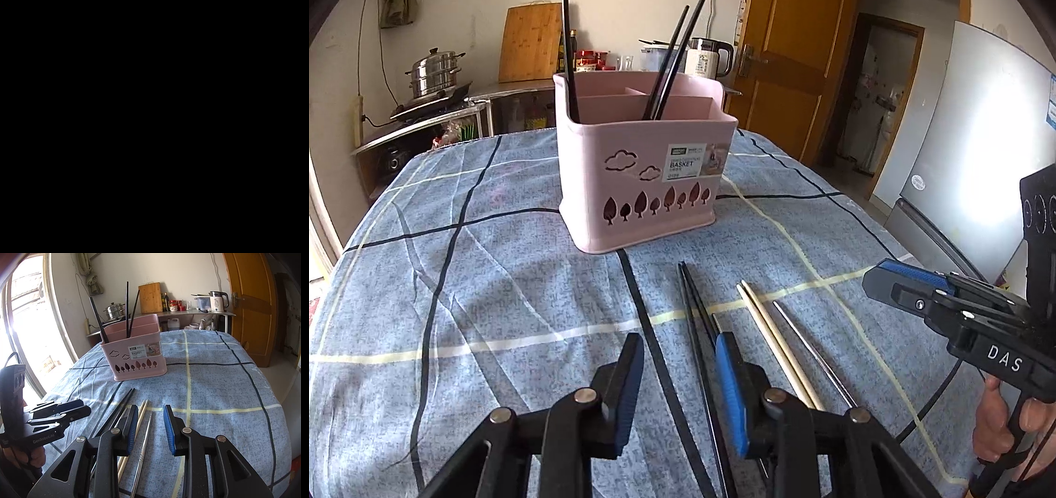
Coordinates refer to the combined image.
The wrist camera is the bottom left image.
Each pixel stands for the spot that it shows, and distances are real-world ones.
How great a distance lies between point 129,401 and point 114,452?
182mm

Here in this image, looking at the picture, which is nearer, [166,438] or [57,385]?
[166,438]

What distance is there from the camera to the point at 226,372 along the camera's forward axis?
242 mm

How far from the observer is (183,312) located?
1.07 meters

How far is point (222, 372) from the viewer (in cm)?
24.5

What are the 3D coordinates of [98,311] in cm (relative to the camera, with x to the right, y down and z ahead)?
(-83.2, -109.3, 151.3)

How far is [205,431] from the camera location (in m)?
0.15

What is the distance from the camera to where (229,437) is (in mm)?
129

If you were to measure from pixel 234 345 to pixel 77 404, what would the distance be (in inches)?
20.45

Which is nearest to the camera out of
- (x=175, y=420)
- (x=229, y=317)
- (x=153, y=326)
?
(x=175, y=420)

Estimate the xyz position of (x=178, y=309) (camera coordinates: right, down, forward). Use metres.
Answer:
(0.367, -0.876, 1.235)

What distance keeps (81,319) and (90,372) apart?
52.26 inches

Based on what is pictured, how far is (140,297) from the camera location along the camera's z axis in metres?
1.30

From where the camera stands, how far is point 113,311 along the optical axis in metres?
1.23

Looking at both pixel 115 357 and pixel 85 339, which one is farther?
pixel 85 339

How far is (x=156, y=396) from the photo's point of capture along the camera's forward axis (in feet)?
0.78

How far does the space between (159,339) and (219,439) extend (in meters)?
0.23
